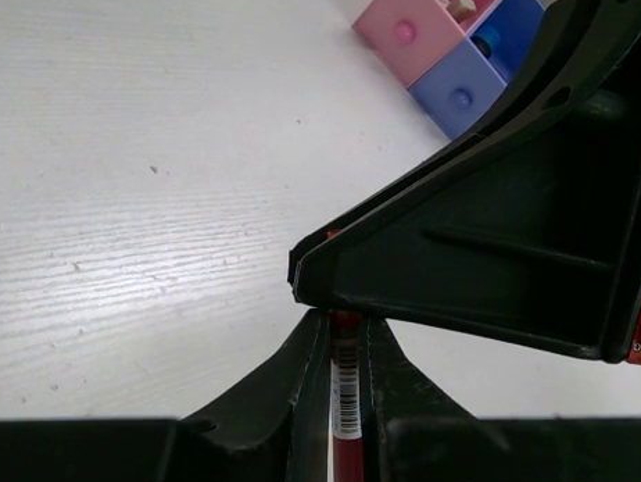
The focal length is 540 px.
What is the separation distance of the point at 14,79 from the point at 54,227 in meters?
0.086

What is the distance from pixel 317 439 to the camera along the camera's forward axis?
0.303ft

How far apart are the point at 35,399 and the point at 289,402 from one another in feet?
0.729

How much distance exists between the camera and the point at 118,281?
0.981 feet

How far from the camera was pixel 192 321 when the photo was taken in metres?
0.312

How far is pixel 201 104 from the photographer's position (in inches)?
14.50

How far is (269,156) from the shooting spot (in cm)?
38.2

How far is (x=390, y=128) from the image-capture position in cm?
45.9

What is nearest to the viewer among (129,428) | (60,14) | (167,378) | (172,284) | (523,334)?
(129,428)

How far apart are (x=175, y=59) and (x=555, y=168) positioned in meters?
0.298

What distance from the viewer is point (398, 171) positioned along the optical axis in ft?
1.460

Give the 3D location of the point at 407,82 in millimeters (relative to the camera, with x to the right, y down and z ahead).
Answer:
(78, -141, 486)

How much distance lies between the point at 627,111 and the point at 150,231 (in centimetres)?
25.7

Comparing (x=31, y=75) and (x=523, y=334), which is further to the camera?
(x=31, y=75)

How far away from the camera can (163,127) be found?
34.7 cm

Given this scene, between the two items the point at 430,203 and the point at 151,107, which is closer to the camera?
the point at 430,203

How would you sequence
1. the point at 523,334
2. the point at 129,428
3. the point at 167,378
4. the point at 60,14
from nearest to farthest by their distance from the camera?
the point at 129,428 → the point at 523,334 → the point at 167,378 → the point at 60,14

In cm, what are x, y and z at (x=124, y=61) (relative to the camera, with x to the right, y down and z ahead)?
(-12.1, -11.0, 35.0)

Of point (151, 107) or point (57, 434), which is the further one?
point (151, 107)

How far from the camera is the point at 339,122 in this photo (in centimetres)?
42.9

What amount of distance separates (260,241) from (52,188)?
0.392 feet

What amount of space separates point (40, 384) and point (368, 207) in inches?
7.90

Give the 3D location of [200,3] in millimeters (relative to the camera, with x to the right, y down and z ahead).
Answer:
(-85, -168, 399)
